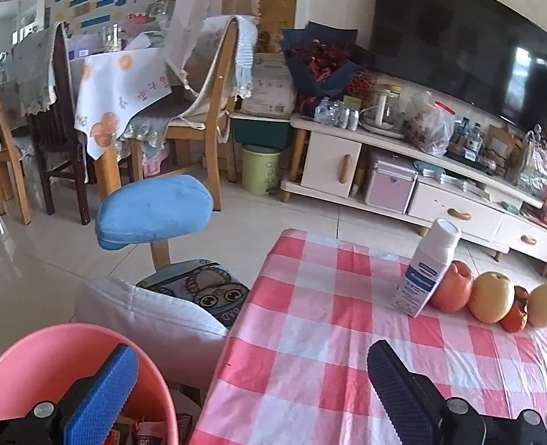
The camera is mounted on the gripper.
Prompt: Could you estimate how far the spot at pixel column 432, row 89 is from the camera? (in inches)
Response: 51.8 inches

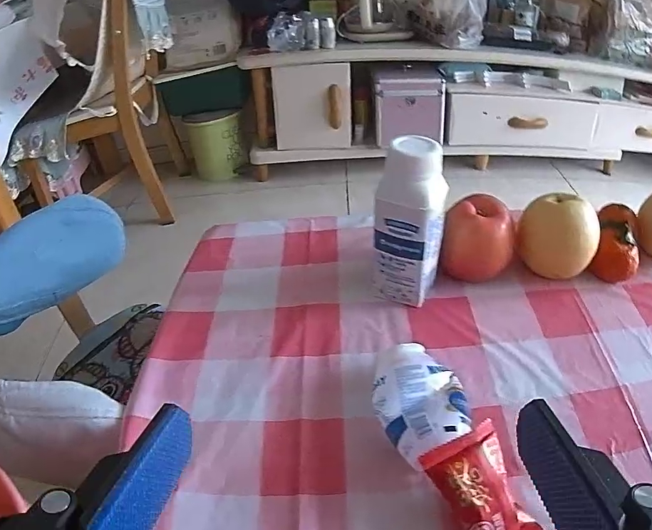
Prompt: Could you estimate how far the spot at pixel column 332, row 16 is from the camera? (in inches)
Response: 48.6 inches

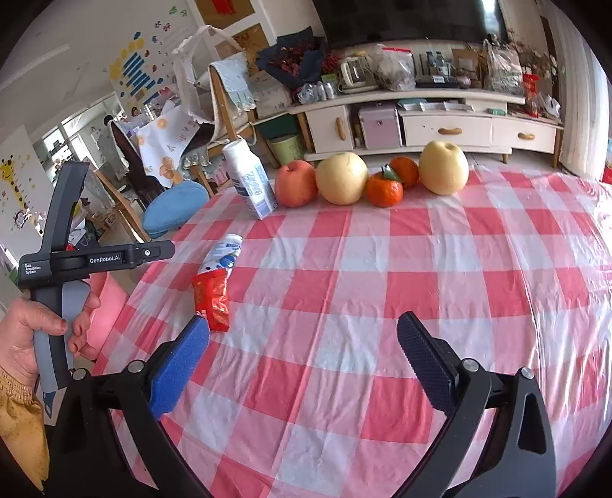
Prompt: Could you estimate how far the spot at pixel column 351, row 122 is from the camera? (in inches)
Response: 47.6 inches

